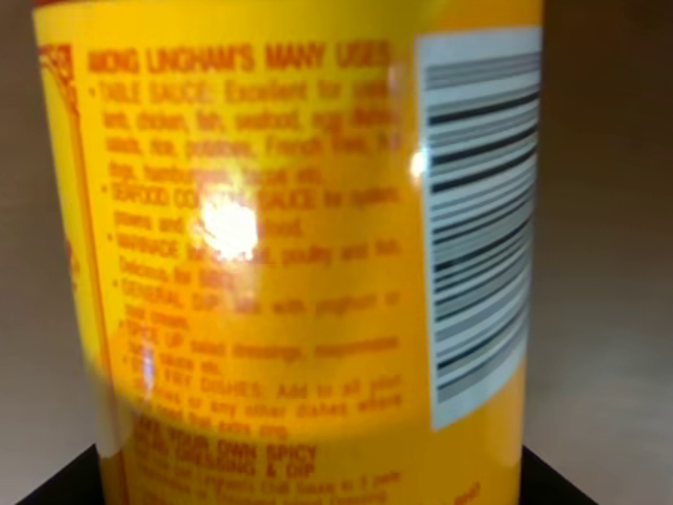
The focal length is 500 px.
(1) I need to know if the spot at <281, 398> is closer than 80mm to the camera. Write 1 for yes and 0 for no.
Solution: 1
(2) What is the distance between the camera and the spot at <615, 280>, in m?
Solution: 0.142m
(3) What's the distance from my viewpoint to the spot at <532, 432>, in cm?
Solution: 13.8cm
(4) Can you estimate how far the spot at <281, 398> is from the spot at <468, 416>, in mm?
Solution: 23mm
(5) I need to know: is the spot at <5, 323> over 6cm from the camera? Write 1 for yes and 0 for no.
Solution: 1
